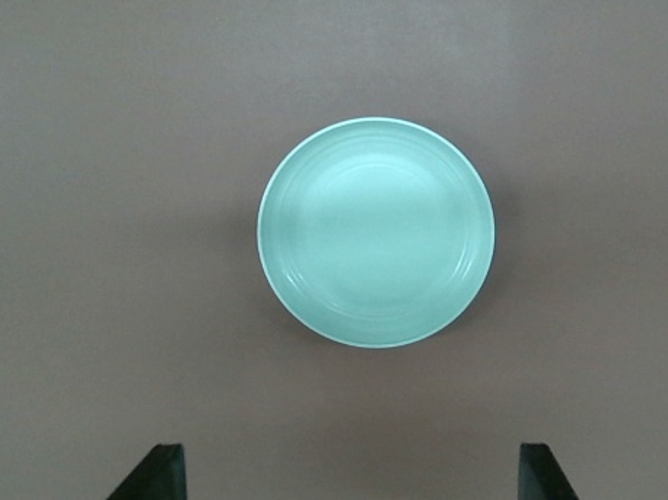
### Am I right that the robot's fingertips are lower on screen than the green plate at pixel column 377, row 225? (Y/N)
Y

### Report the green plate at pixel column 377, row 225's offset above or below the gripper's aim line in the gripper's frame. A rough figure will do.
up 2 inches

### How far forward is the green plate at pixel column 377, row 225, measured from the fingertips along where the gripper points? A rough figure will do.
13 inches

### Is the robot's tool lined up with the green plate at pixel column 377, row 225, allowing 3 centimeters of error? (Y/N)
N

